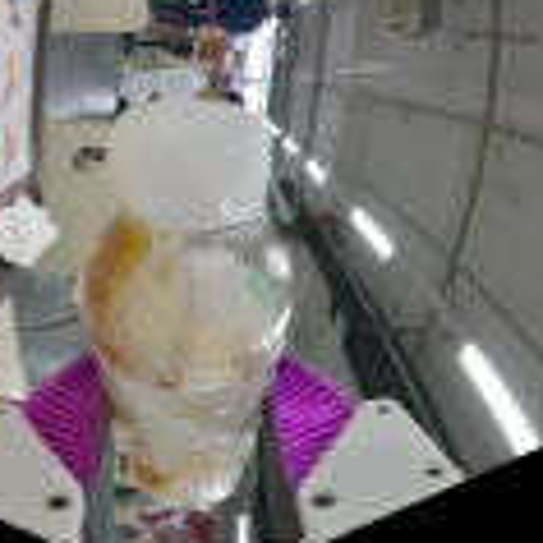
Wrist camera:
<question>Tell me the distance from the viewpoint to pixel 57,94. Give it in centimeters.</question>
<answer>217.7 cm</answer>
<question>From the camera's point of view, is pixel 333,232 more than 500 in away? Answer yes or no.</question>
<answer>No</answer>
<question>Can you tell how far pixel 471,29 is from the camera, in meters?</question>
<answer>3.273 m</answer>
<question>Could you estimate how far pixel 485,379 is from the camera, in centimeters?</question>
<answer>231.9 cm</answer>
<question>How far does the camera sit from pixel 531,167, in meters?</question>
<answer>2.873 m</answer>
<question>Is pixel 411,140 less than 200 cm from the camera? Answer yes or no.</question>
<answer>No</answer>
